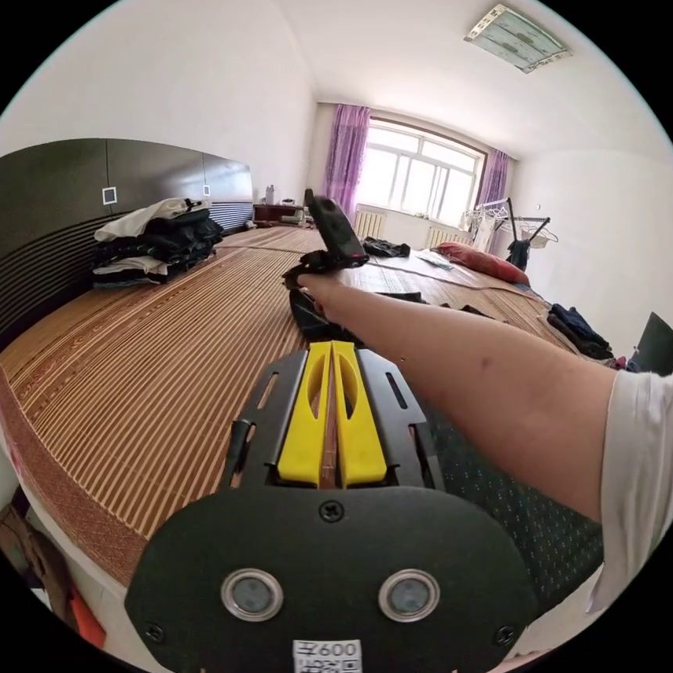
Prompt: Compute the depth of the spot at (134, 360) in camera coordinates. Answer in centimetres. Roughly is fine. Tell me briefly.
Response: The camera is 30 centimetres from the spot at (134, 360).

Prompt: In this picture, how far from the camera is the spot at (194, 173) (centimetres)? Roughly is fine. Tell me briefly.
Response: Its depth is about 106 centimetres.

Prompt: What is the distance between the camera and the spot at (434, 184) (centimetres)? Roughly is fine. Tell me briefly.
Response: That's 402 centimetres.

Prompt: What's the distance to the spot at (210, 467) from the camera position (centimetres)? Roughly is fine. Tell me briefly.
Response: 20 centimetres from the camera.

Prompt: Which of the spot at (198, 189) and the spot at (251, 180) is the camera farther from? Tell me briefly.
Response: The spot at (251, 180), it's more distant.

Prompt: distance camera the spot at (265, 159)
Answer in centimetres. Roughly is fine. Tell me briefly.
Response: I'd estimate 213 centimetres.

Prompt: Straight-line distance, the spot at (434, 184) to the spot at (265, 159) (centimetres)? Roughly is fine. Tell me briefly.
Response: About 380 centimetres apart.

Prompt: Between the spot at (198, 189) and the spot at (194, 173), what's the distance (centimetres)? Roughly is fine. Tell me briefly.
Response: It's about 12 centimetres.

